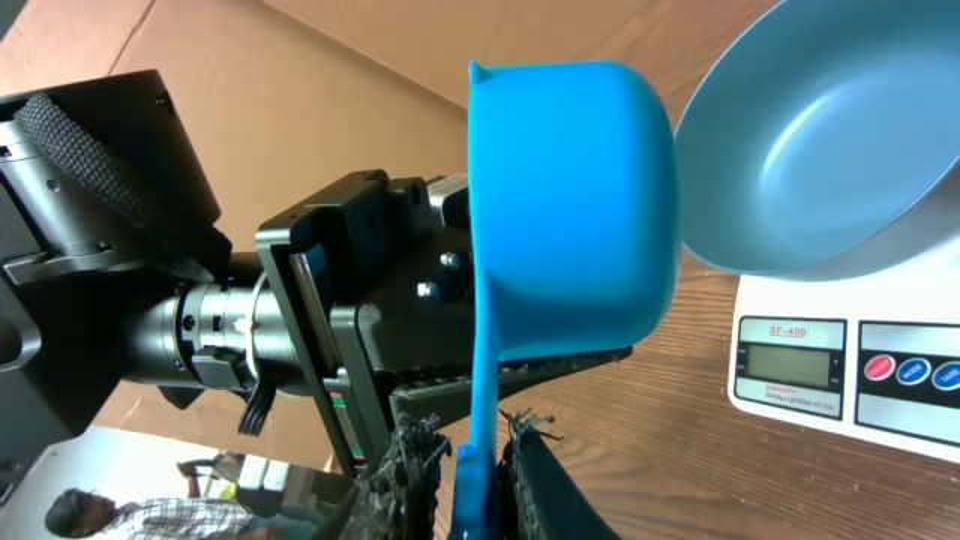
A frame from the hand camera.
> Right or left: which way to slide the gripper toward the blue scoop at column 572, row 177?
right
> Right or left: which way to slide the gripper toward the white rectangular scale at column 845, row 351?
right
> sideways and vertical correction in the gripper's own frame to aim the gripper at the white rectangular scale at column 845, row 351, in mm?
right: 205 mm and down: 83 mm
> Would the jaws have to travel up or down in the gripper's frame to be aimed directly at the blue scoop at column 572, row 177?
up
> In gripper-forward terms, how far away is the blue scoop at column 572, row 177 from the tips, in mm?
roughly 27 mm
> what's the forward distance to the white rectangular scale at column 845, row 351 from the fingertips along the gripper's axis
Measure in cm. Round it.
roughly 15 cm
